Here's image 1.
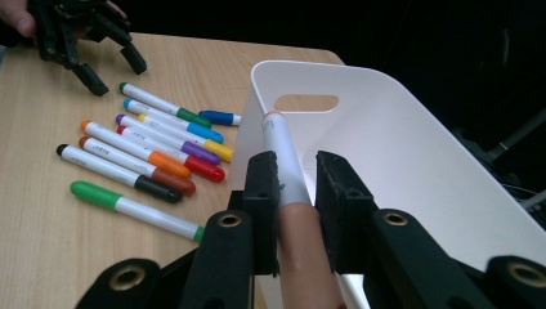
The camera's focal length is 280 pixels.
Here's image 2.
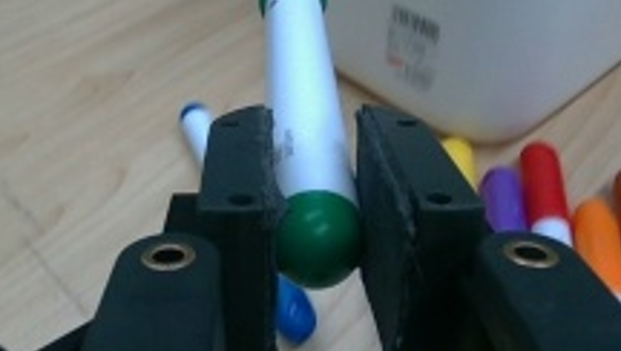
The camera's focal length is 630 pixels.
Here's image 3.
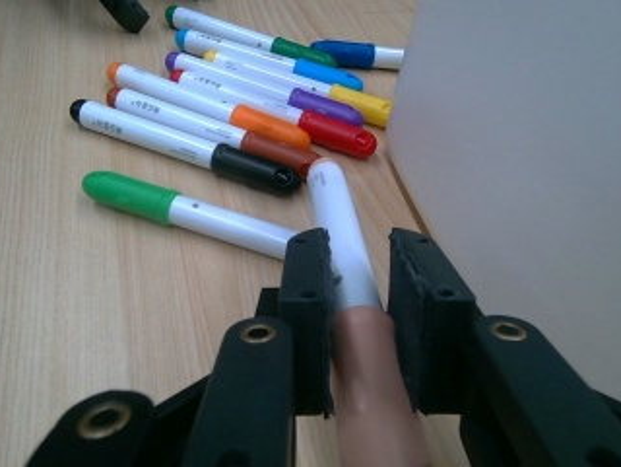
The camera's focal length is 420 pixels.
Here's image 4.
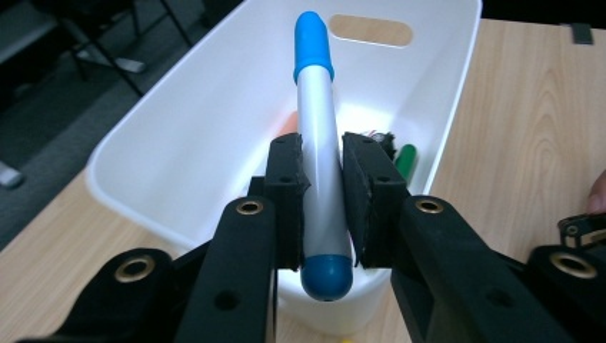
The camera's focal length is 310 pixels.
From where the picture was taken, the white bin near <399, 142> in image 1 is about 31.0 cm away.
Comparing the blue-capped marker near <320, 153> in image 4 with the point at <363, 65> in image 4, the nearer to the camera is the blue-capped marker near <320, 153> in image 4.
